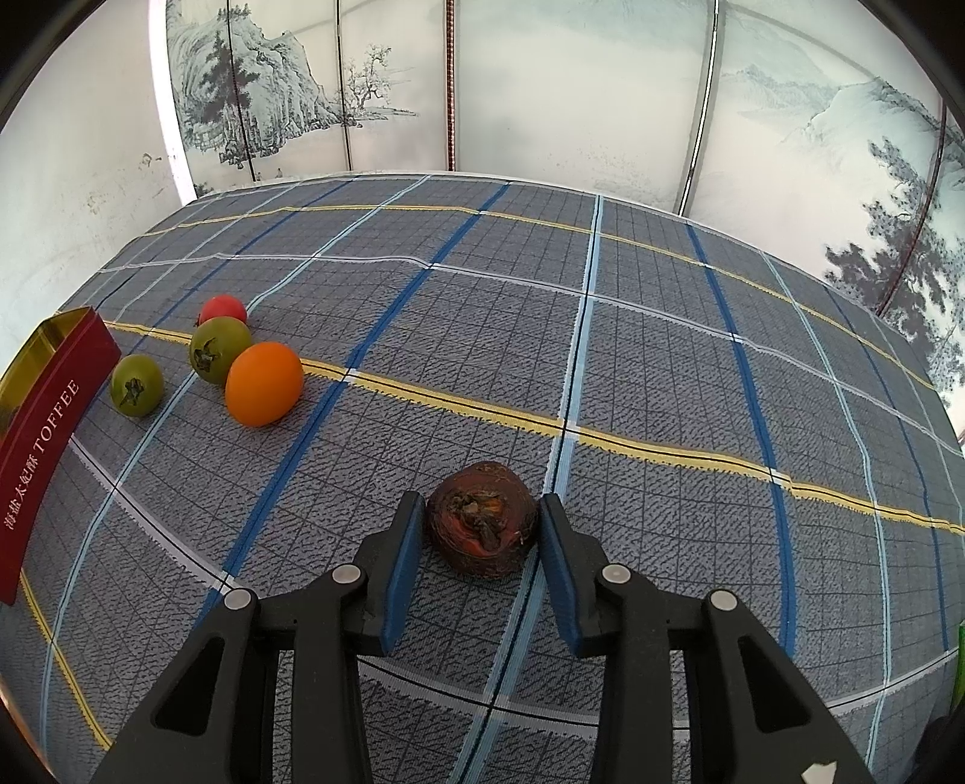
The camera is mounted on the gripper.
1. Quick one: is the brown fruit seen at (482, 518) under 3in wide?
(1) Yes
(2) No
(1) Yes
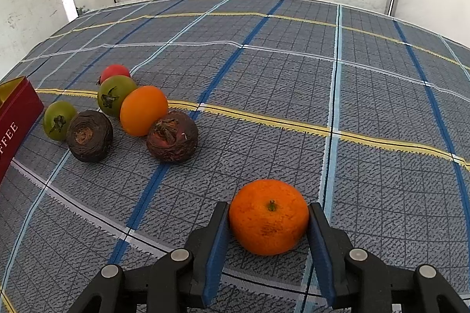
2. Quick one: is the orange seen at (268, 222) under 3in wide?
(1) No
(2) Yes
(2) Yes
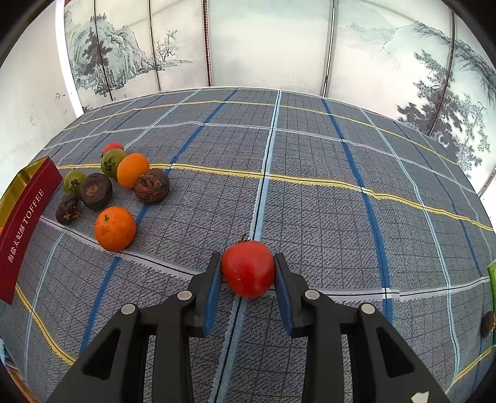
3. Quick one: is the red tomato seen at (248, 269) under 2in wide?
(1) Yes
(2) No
(1) Yes
